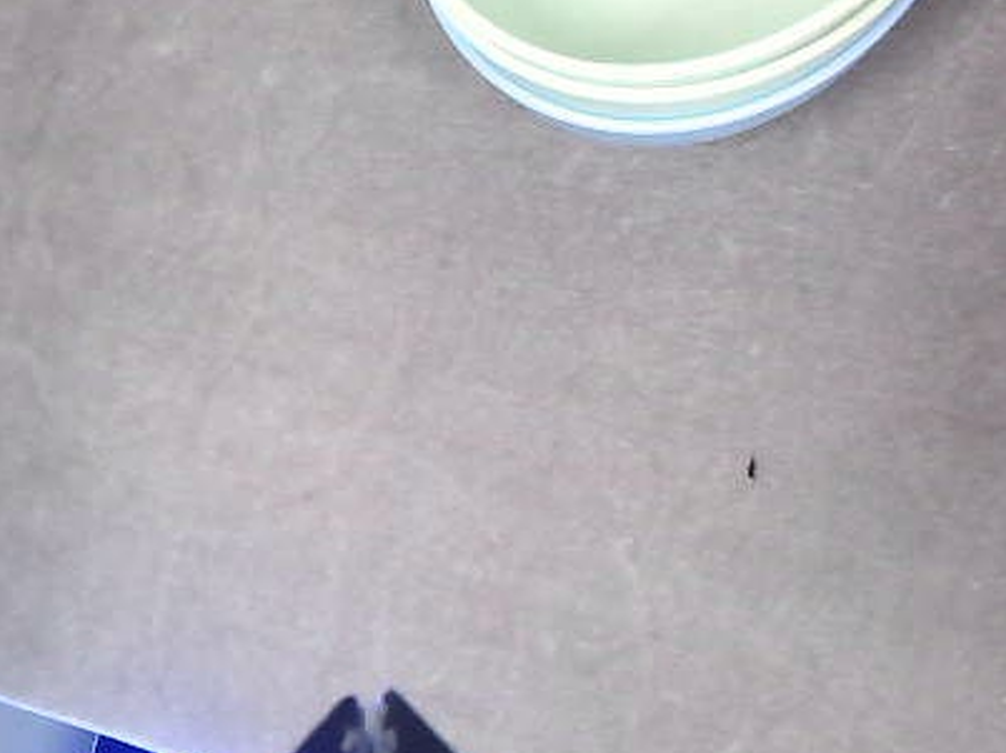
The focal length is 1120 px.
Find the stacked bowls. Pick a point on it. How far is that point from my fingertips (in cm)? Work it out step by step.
Where the fingertips would meet: at (371, 724), depth ~ 13.4 cm
Stacked bowls: at (676, 26), depth ~ 33.1 cm
Forward = object depth - fingertip depth = 33.1 - 13.4 = 19.7 cm
Right of the fingertips ~ 8.9 cm
Down from the fingertips ~ -16.6 cm
Straight-line distance = sqrt(forward**2 + right**2 + down**2) = sqrt(19.7**2 + 8.9**2 + (-16.6)**2) = 27.3 cm
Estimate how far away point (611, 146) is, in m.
0.34
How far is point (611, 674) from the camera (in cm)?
32.7
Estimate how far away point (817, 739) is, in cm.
31.1
